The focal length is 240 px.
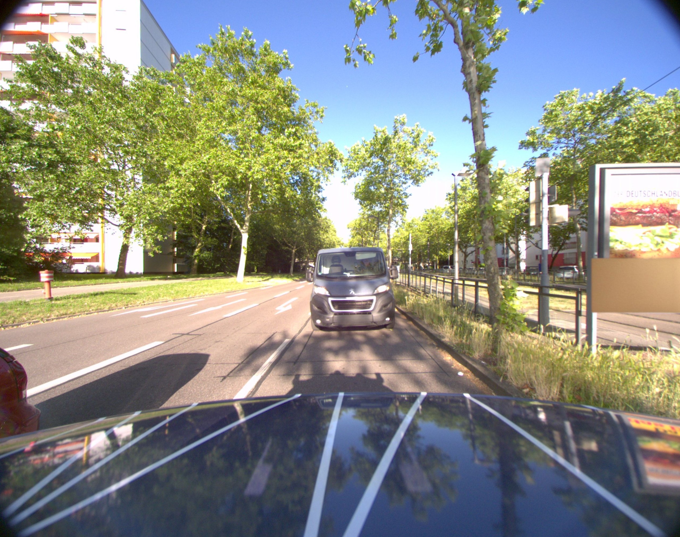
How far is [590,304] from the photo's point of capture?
126 inches

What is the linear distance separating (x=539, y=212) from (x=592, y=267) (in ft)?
9.90

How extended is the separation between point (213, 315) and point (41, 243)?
48.0ft

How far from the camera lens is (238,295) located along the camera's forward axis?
1651 cm

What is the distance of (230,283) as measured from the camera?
68.7 feet

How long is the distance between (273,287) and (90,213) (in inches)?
506

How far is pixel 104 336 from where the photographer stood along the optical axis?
6720mm

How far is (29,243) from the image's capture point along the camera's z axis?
565 inches

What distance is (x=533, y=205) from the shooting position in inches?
226

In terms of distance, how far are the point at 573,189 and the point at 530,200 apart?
2003 centimetres

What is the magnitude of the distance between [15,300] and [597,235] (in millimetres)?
19231

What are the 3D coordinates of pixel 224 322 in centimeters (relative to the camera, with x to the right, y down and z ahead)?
(-396, 183, 826)

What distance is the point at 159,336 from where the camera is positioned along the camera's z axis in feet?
21.6

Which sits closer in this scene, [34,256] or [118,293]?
[118,293]

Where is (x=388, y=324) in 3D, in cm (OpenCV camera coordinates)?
(108, 127, 549)

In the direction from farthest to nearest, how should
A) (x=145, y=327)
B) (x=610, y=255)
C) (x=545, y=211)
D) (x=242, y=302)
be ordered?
1. (x=242, y=302)
2. (x=145, y=327)
3. (x=545, y=211)
4. (x=610, y=255)

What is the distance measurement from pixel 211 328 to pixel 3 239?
16.2 metres

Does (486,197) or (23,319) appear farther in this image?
(23,319)

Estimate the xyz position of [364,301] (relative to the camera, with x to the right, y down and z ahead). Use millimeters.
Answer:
(541, 732, 5411)

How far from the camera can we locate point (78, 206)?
16119 millimetres

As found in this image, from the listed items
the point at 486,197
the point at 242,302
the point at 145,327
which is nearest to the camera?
the point at 486,197

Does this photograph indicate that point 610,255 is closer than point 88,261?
Yes

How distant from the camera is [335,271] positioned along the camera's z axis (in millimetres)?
7337
